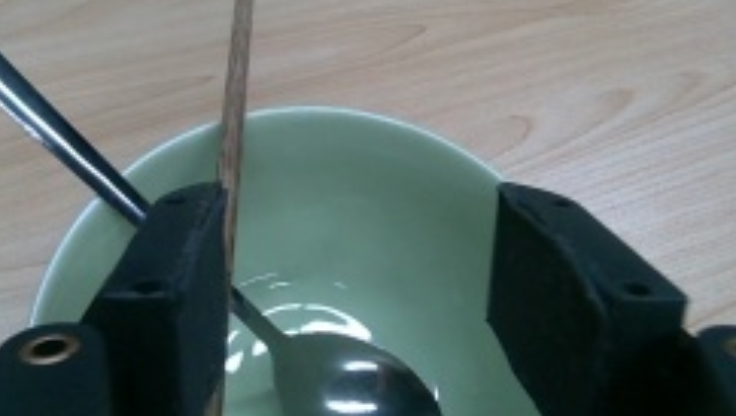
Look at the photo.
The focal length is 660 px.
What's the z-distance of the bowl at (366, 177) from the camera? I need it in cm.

18.1cm.

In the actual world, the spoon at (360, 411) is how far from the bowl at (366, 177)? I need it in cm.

6.1cm.

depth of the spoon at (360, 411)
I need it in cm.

16.6cm.

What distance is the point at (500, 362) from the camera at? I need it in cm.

17.5cm.

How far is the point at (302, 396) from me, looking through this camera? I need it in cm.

16.7cm.

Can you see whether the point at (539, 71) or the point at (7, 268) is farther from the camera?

The point at (539, 71).

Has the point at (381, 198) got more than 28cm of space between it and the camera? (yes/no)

No.

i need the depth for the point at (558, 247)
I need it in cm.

8.6cm.

